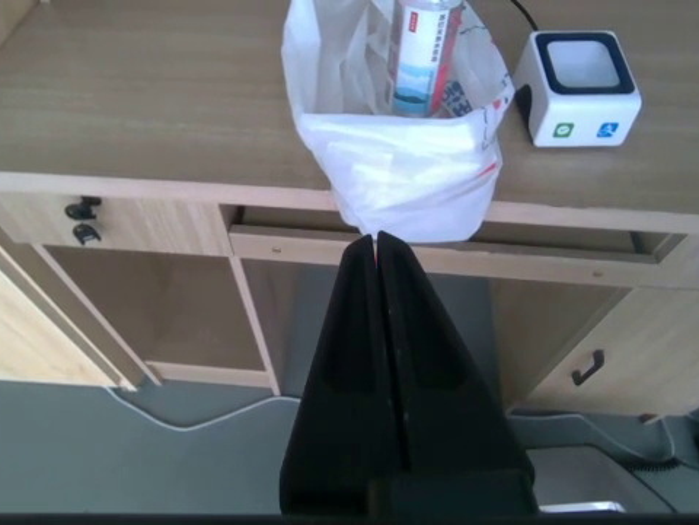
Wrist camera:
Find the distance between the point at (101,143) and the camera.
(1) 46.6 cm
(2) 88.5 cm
1
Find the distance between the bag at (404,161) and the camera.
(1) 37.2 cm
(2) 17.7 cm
1
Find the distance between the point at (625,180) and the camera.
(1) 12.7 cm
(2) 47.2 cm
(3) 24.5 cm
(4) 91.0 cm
2
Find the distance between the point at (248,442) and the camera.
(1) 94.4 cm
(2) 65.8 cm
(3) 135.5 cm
1
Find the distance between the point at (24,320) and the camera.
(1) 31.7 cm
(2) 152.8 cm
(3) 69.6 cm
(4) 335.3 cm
3
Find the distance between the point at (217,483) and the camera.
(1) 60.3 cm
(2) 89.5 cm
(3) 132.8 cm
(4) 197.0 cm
2
